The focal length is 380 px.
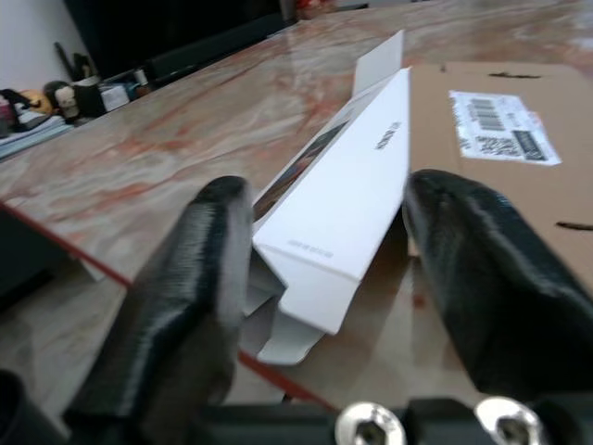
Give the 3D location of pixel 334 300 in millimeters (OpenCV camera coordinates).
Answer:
(16, 31, 146)

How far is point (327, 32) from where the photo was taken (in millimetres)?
753

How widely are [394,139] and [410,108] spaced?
4.5cm

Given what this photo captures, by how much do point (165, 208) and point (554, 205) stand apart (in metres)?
0.262

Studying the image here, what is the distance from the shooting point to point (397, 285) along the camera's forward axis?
187mm

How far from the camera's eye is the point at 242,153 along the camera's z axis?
14.24 inches

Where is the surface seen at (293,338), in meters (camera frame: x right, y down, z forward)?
(0.000, 0.048, 0.151)

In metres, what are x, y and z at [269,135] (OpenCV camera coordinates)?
(-0.023, -0.085, 0.381)

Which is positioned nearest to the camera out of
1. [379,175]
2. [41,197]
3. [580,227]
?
[580,227]

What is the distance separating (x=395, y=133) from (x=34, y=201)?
36.0 cm

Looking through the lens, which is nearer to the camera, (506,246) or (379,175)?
(506,246)

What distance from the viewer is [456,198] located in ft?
0.247

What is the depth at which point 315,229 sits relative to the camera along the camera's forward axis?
0.178m

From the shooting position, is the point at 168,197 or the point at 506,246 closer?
the point at 506,246

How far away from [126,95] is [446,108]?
1273 mm

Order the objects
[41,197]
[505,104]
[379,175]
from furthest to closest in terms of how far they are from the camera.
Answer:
[41,197] > [505,104] > [379,175]

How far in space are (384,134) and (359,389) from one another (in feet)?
0.505

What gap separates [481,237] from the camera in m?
0.066

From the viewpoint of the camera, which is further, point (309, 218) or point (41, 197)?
point (41, 197)

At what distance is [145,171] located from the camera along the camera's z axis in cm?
37.9

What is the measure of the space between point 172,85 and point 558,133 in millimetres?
613

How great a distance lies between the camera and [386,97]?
285 millimetres

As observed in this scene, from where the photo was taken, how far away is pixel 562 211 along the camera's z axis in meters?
0.165
